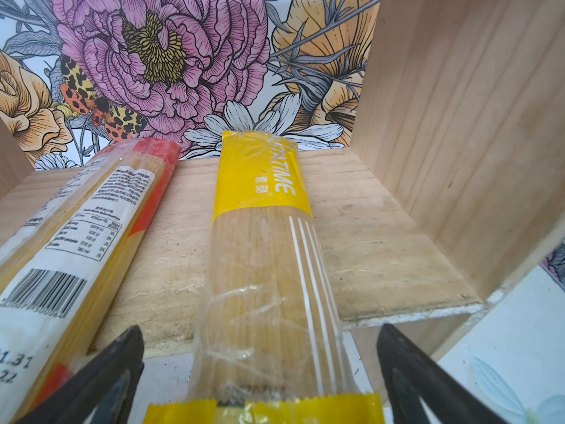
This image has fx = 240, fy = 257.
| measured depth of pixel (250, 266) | 12.2 cm |
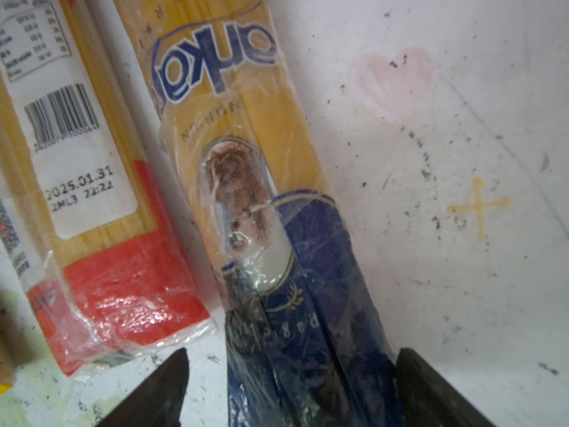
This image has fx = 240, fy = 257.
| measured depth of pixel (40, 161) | 10.9 cm |
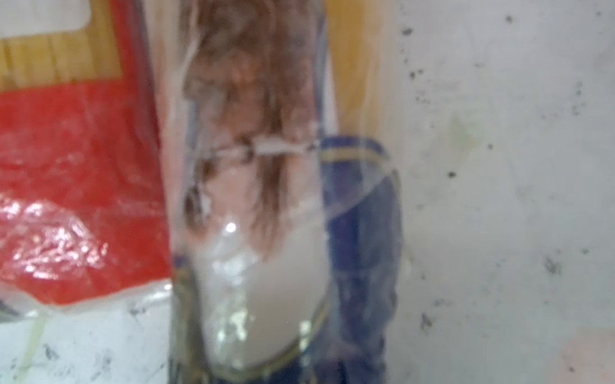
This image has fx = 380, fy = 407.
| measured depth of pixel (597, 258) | 10.6 cm |
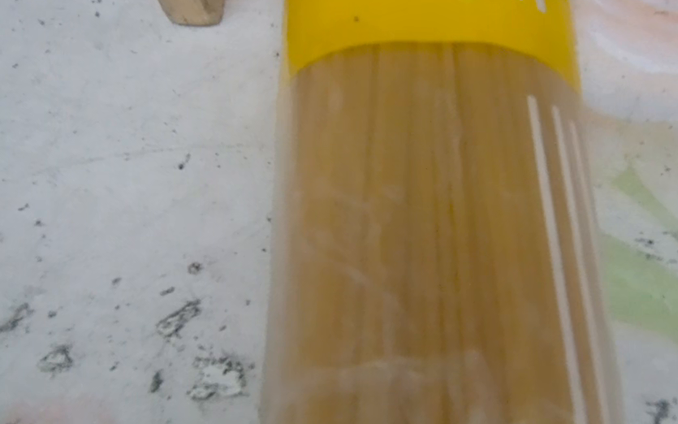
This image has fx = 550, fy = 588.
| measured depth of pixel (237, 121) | 15.0 cm |
